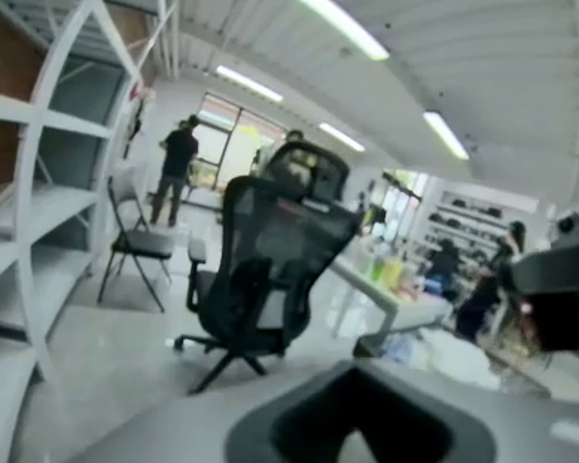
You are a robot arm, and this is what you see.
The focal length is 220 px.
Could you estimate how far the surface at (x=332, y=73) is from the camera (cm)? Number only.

290.0

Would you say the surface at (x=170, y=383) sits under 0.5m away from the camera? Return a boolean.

false

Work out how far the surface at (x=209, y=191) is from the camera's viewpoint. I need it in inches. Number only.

205.2

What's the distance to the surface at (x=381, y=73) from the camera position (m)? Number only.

2.366

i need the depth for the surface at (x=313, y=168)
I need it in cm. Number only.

71.5

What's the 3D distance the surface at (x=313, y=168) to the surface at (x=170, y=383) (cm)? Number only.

114.2

